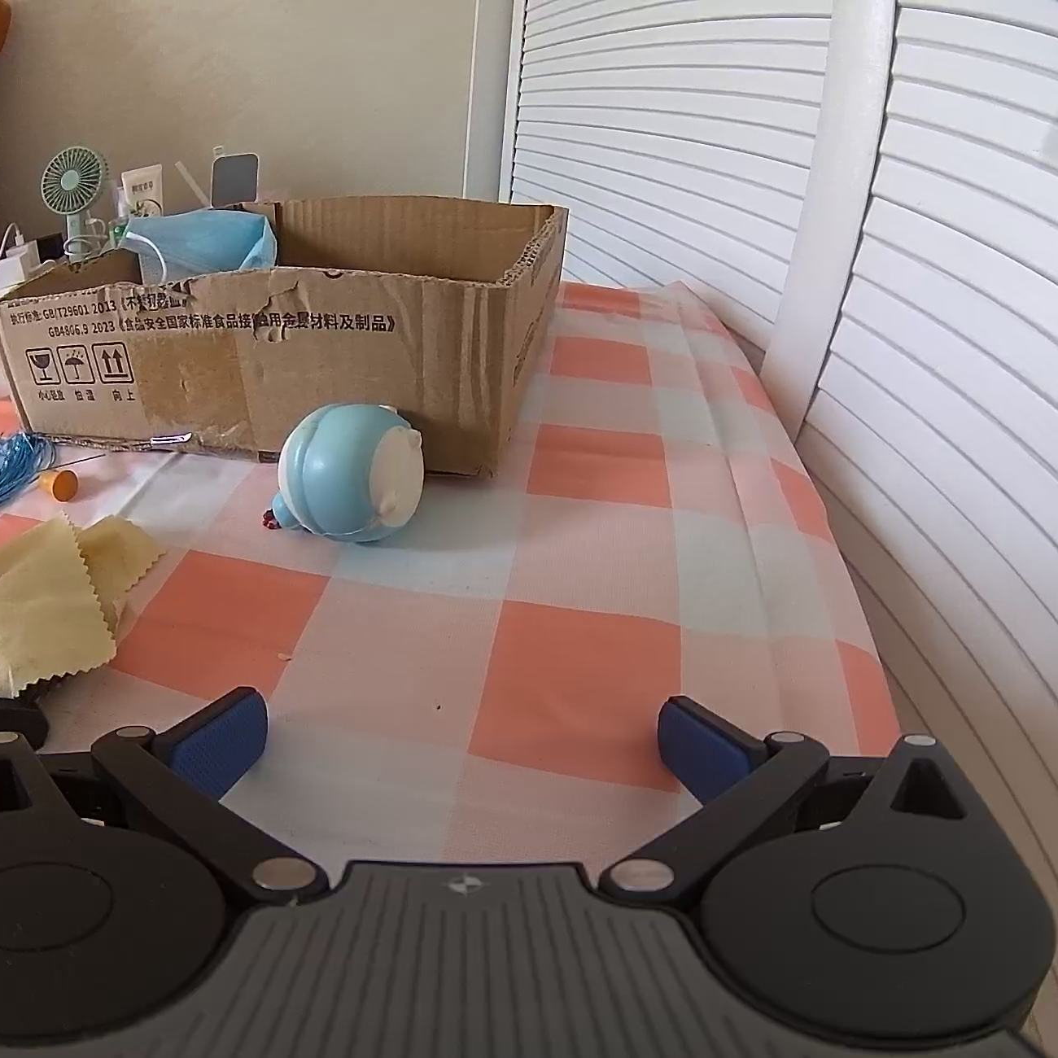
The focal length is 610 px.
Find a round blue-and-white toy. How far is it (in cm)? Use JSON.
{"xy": [351, 472], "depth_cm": 17.7}
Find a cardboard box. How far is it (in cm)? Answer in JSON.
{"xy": [419, 306], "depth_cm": 18.2}
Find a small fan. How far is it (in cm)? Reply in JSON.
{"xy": [76, 177], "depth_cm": 58.7}
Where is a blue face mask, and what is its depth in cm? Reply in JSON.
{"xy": [202, 240], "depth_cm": 31.3}
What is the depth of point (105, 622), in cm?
16.5
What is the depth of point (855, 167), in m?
0.226
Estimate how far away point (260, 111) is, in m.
0.742
